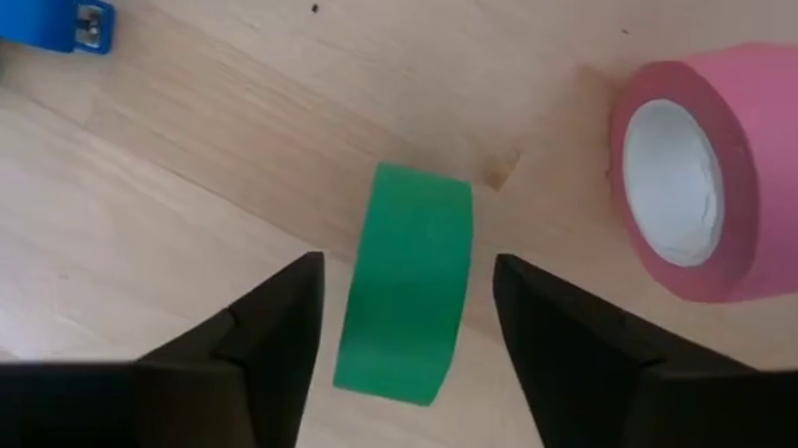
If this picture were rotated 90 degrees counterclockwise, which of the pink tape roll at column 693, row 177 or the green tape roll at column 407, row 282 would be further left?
the pink tape roll
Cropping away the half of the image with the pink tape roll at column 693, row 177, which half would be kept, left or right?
left
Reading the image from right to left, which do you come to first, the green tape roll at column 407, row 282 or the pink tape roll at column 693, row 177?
the pink tape roll
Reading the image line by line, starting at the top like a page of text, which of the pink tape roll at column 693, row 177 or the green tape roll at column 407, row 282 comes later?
the green tape roll
